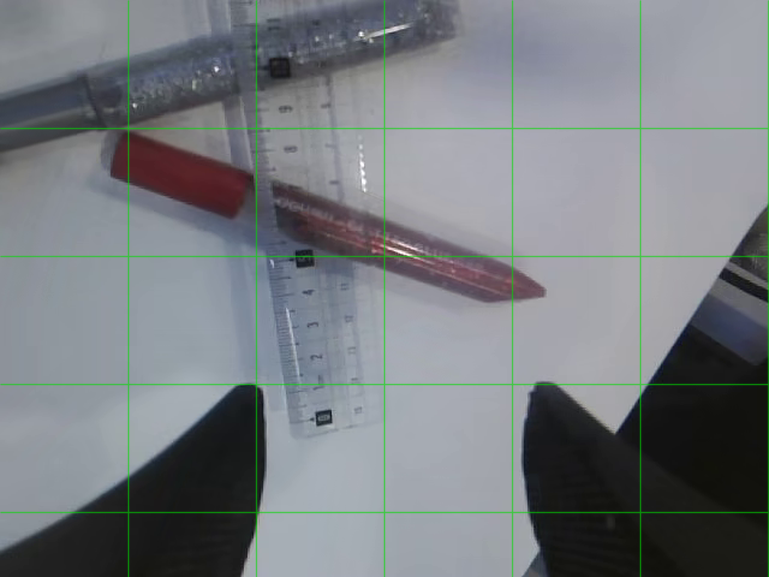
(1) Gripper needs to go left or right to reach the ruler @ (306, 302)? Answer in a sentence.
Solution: Pretty sure it's left.
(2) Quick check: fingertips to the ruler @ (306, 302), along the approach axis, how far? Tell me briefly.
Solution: Roughly 2.4 inches.
